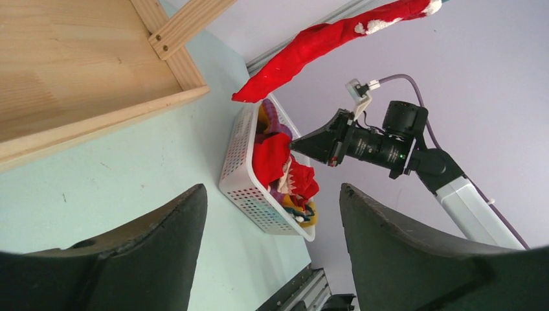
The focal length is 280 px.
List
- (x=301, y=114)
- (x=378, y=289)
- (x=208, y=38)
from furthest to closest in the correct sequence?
(x=301, y=114) → (x=208, y=38) → (x=378, y=289)

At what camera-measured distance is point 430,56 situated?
2.587ft

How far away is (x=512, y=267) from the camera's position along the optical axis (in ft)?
0.146

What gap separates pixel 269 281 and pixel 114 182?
1.246 ft

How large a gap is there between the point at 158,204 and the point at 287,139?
26.9 centimetres

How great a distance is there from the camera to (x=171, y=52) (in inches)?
20.87

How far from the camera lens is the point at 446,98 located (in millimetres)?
765

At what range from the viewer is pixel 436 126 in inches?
30.36

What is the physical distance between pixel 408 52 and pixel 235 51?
53.4cm

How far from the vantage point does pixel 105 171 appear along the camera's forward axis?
0.358 m

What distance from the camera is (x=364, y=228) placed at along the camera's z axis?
0.108 m

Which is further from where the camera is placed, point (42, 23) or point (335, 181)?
point (335, 181)

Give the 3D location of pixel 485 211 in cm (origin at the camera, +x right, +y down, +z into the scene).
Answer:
(32.6, 8.5, 42.7)

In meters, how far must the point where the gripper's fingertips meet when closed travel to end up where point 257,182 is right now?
0.338

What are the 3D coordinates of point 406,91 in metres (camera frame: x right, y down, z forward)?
(0.380, -0.189, 0.808)

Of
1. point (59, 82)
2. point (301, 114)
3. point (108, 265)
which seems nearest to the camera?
point (108, 265)

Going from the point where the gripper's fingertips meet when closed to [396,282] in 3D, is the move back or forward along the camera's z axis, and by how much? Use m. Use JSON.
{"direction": "back", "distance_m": 0.069}

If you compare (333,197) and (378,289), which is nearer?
(378,289)

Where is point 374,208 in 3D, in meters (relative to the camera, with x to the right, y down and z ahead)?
(0.037, 0.020, 0.105)

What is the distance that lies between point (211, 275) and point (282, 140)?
0.271m

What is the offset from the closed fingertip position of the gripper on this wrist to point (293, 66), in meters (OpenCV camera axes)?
(0.021, -0.118, 0.161)

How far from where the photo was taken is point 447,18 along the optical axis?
77.5 cm

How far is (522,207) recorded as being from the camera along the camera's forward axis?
683 mm

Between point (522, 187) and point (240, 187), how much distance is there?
0.701 m

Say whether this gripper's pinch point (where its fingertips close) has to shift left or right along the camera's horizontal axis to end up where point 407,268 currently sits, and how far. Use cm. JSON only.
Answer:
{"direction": "right", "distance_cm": 3.6}

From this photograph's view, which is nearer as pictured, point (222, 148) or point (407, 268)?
point (407, 268)

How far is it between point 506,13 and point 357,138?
612 mm
